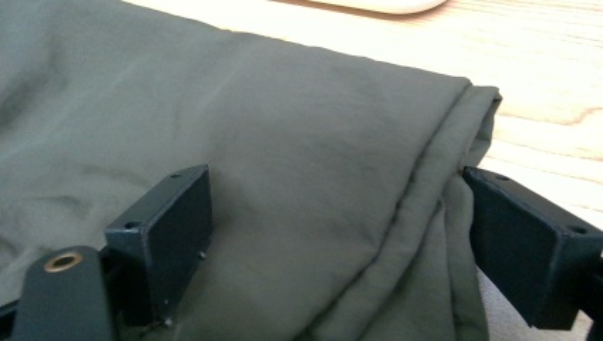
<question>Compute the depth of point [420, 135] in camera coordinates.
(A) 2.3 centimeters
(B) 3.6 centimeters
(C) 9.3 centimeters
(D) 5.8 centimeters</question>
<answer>(C)</answer>
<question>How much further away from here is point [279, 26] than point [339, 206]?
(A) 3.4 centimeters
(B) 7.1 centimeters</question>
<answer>(B)</answer>
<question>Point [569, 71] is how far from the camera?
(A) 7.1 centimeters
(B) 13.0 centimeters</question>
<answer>(B)</answer>
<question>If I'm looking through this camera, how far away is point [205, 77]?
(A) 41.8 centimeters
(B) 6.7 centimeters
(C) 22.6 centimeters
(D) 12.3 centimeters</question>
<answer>(D)</answer>
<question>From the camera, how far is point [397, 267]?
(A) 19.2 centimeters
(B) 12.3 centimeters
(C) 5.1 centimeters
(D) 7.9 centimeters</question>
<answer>(D)</answer>
